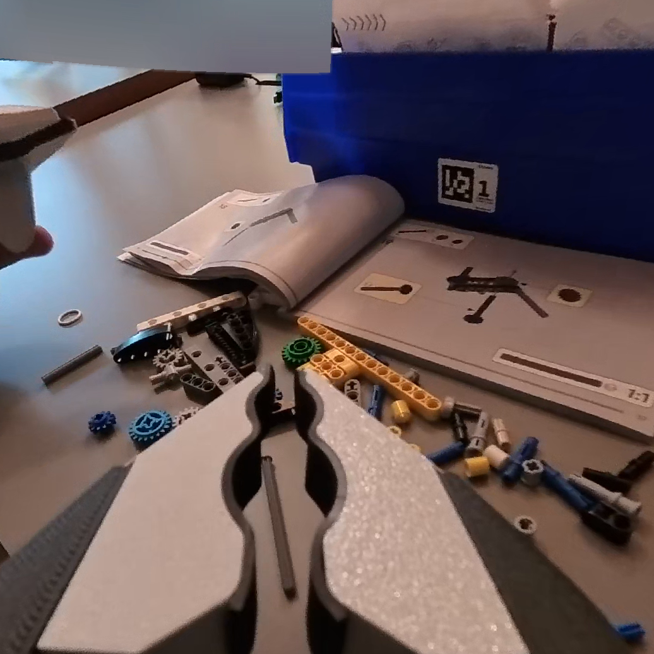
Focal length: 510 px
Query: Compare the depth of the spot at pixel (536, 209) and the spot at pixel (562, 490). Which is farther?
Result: It's the spot at pixel (536, 209).
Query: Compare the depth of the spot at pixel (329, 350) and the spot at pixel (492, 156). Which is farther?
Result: It's the spot at pixel (492, 156).
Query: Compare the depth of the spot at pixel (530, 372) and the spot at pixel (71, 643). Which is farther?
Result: It's the spot at pixel (530, 372).
